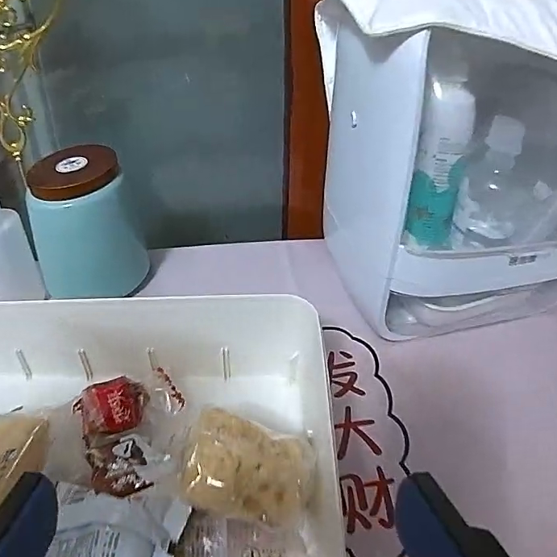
(1) If objects were handed over in order from the top of the image to the bottom, which of the white printed sachet near (x=104, y=550) or the teal canister would be handed over last?
Solution: The white printed sachet.
(2) Would a stick that only spans the distance from the camera to the teal canister be long enough to touch the puffed rice cake from the camera?
Solution: Yes.
(3) If you index the photo as a matrix with rows counted from the top, does the squeeze bottle near (x=3, y=244) sit in a later row than the white printed sachet near (x=104, y=550)?
Solution: No.
(4) In a per-half count of items, which half's total, left or right, does the white printed sachet near (x=104, y=550) not add to?
Solution: Right.
(5) If the squeeze bottle near (x=3, y=244) and the brown packet near (x=124, y=466) swapped places, which one would move rightward in the picture, the brown packet near (x=124, y=466) or the squeeze bottle near (x=3, y=244)?
Solution: The squeeze bottle.
(6) Looking at a transparency of this image from its reverse side, is the white printed sachet near (x=104, y=550) to the left or right?
Solution: Right.
